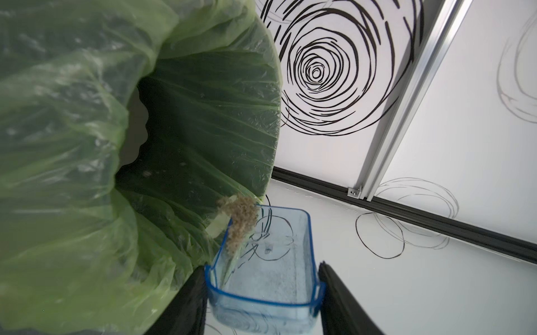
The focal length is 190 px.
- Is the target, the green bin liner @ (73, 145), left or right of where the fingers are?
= left
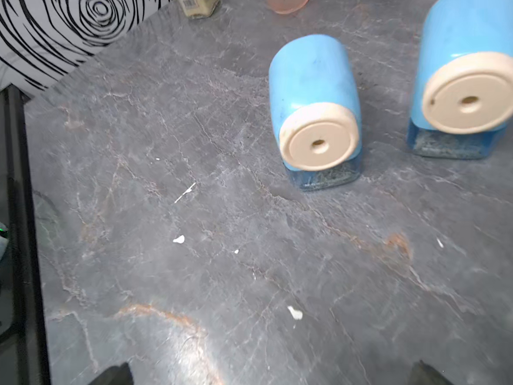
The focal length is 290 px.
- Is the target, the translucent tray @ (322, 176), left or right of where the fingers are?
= right
